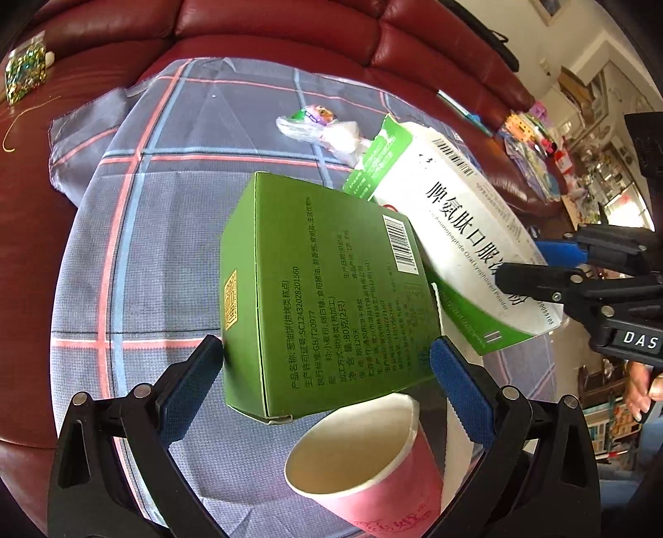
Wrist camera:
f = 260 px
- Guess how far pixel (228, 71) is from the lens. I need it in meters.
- Approximately 0.259 meters.
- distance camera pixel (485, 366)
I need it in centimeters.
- Close to 20.6 centimeters.
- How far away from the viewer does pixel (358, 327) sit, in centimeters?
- Estimated at 9.8 centimeters.
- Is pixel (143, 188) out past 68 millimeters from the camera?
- Yes.
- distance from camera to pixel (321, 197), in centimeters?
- 11.4 centimeters from the camera.
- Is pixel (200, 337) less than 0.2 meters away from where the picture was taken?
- Yes.
